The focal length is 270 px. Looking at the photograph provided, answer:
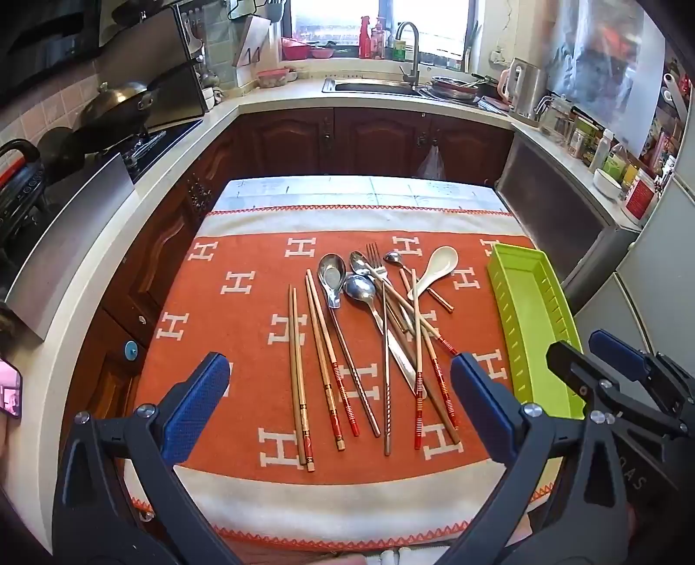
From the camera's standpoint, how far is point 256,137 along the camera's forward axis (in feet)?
2.942

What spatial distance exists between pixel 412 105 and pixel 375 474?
3.419ft

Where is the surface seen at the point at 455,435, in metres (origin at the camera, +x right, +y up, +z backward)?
(0.129, -0.180, -0.241)

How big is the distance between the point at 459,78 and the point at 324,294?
1.511 metres

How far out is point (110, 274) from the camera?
309 mm

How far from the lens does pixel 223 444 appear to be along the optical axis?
0.234 metres

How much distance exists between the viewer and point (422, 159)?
3.256 ft

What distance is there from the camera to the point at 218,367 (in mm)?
99

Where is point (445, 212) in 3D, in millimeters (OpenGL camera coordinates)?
(215, 126, -509)

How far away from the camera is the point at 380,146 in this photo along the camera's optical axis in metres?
0.952

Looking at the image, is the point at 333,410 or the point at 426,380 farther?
the point at 426,380

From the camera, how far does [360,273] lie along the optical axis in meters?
0.393

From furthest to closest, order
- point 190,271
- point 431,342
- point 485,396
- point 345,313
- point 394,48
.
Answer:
1. point 394,48
2. point 190,271
3. point 345,313
4. point 431,342
5. point 485,396

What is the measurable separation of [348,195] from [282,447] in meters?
0.467

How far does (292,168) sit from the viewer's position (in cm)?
100.3

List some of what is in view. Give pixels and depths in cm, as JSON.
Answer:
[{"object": "orange cloth", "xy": [243, 330], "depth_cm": 33.3}, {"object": "green tray", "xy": [527, 313], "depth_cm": 35.1}, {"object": "small table", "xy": [303, 191], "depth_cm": 55.0}]

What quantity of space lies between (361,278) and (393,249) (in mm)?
91

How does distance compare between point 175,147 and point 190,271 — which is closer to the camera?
point 190,271
